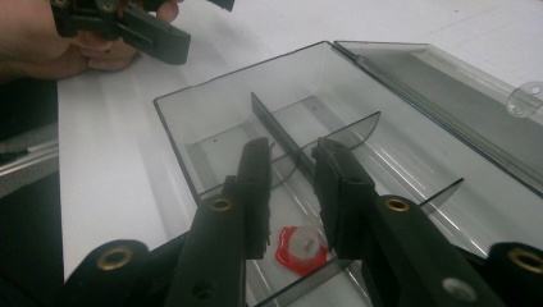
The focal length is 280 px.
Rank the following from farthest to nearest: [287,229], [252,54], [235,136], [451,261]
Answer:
[252,54] → [235,136] → [287,229] → [451,261]

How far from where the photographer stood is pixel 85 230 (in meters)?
0.157

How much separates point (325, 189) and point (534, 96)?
22.6cm

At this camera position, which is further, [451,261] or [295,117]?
[295,117]

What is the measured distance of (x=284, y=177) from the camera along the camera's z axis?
16.8 centimetres

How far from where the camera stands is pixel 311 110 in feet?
0.685

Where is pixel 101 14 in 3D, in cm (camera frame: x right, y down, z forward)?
(-9.5, -7.9, 15.6)

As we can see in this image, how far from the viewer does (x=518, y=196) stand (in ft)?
0.512

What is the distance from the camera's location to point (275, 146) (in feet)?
0.602

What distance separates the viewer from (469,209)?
0.499ft

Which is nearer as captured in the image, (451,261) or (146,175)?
(451,261)

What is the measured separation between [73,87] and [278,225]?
0.740 ft

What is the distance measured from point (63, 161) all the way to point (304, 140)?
16.8 centimetres

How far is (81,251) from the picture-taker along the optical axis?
149 mm

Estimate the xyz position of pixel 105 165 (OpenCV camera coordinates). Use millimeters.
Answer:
(-112, 8, 187)

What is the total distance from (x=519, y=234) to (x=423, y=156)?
0.061 metres

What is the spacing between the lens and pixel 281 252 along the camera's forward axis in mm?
139

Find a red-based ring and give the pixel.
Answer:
(299,248)
